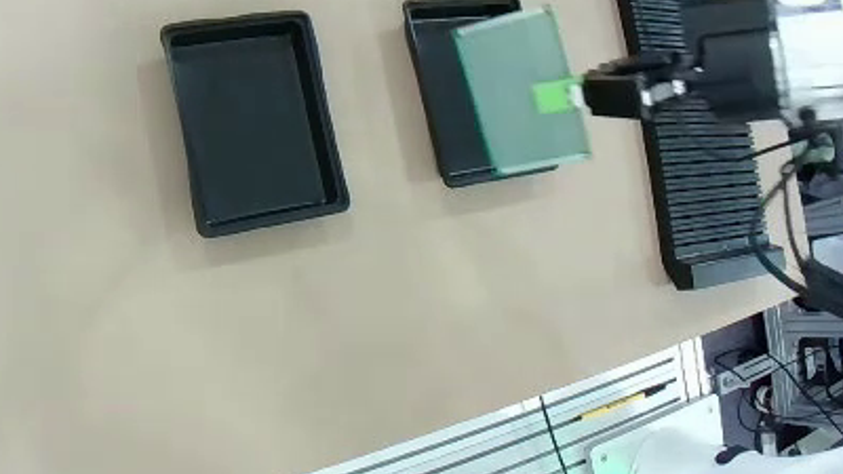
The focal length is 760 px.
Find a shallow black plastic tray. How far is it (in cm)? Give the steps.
Location: (262, 152)
Edges: (184, 132), (325, 104)
Size in the image = sqrt((325 - 184)^2 + (132 - 104)^2) = 144 px
Real size: about 12.9 cm
Distance = focal length * real size / size in the image = 760 * 12.9 / 144 = 68.1 cm
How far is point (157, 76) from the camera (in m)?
0.64
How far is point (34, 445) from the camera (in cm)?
60.7
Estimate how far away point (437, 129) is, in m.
0.71
